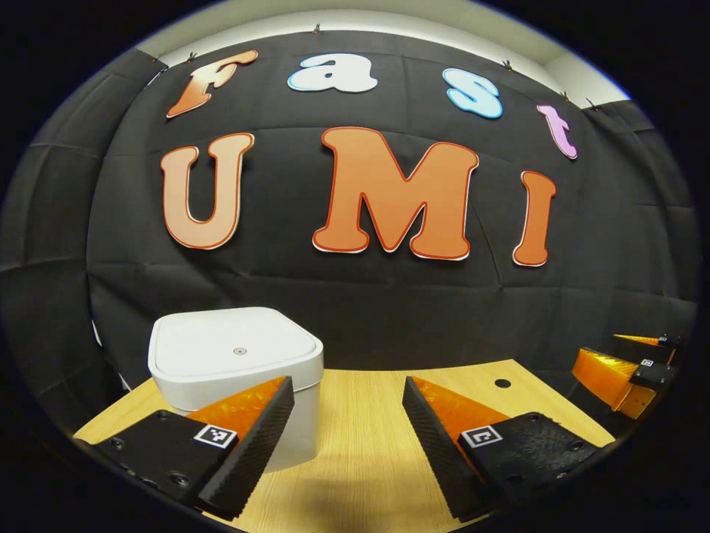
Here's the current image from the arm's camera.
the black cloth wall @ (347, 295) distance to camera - 0.56 meters.
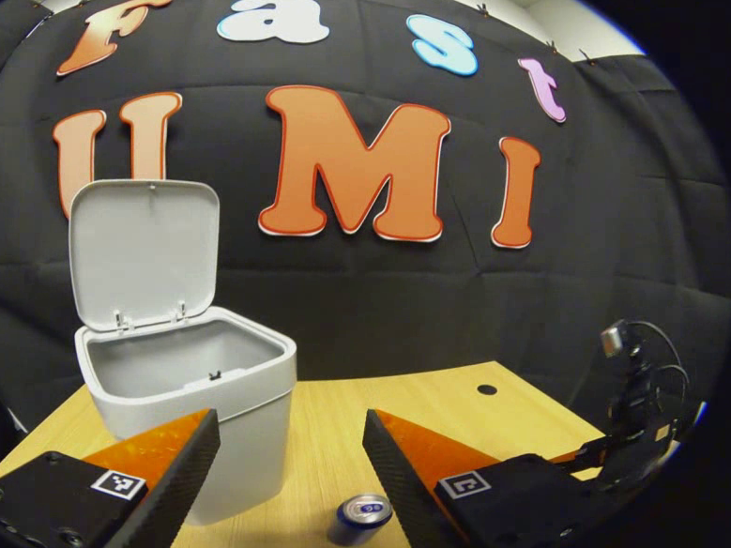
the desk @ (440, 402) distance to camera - 0.68 meters.
